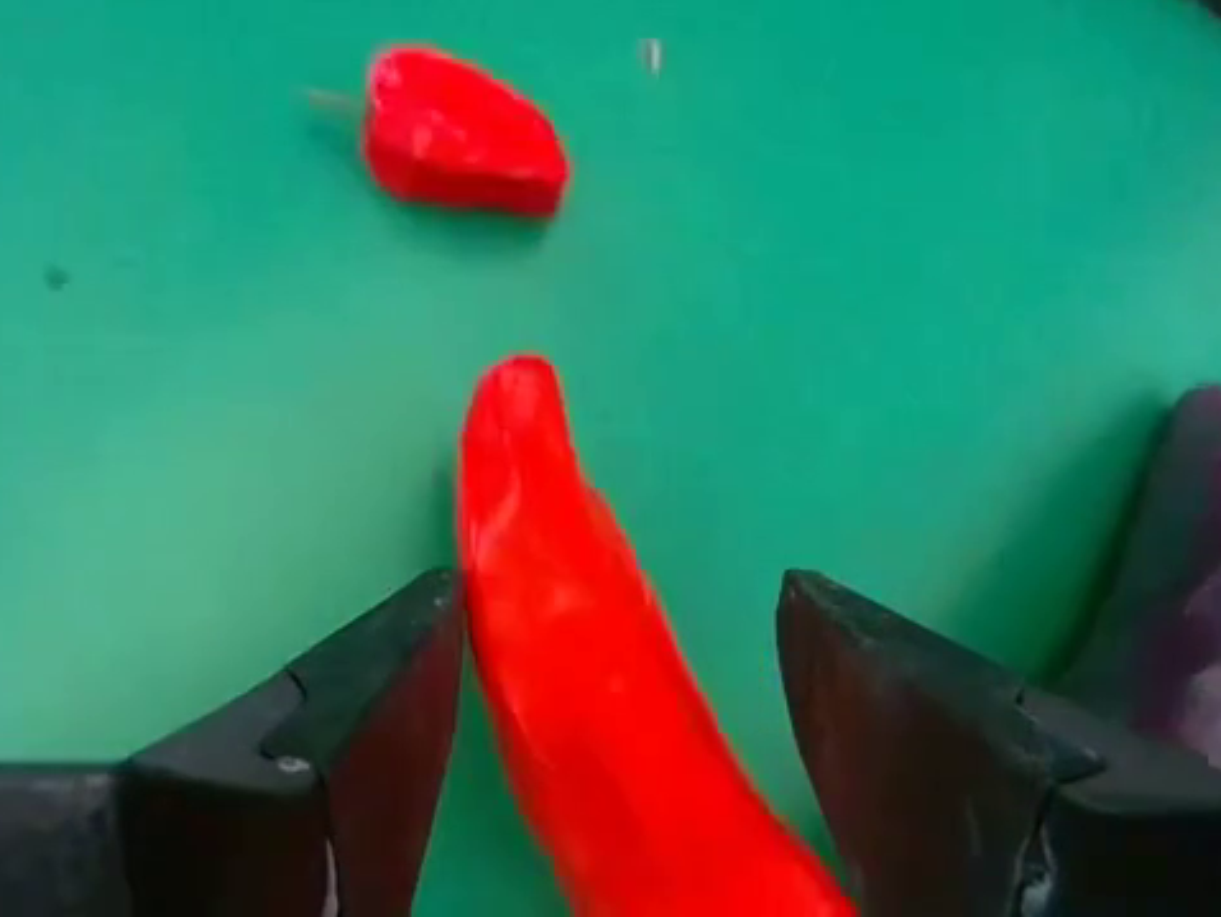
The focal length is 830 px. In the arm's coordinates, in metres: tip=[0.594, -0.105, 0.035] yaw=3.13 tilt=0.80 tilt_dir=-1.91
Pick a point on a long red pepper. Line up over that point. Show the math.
Long red pepper: pixel (578, 662)
Spot straight below the gripper: (583, 616)
Offset right in the picture ≈ -0.001 m
Offset up in the picture ≈ -0.006 m
Picture right, in the arm's axes = (cos(yaw), sin(yaw)) = (cos(3.13), sin(3.13)) = (-1.000, 0.012)
Picture up, in the arm's axes = (-sin(yaw), cos(yaw)) = (-0.012, -1.000)
Move = offset right × picture right + offset up × picture up = -0.001 × (-1.000, 0.012) + (-0.006) × (-0.012, -1.000) = (0.001, 0.006) m
Goal = tip + move = (0.594, -0.105) + (0.001, 0.006) = (0.595, -0.099) m
Length of the move = √(0.001² + 0.006²) = 0.006 m
Lined up before moving (within 0.02 m)? 0.006 < 0.02, so yes
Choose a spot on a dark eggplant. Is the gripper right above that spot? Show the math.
Dark eggplant: pixel (1217, 598)
Spot straight below the gripper: (583, 616)
Offset right in the picture ≈ 0.137 m
Offset up in the picture ≈ 0.014 m
Picture right, in the arm's axes = (cos(yaw), sin(yaw)) = (cos(3.13), sin(3.13)) = (-1.000, 0.012)
Picture up, in the arm's axes = (-sin(yaw), cos(yaw)) = (-0.012, -1.000)
Move = offset right × picture right + offset up × picture up = 0.137 × (-1.000, 0.012) + 0.014 × (-0.012, -1.000) = (-0.137, -0.012) m
Goal = tip + move = (0.594, -0.105) + (-0.137, -0.012) = (0.457, -0.117) m
Length of the move = √((-0.137)² + (-0.012)²) = 0.138 m
Lined up (within 0.02 m)? 0.138 ≥ 0.02, so no
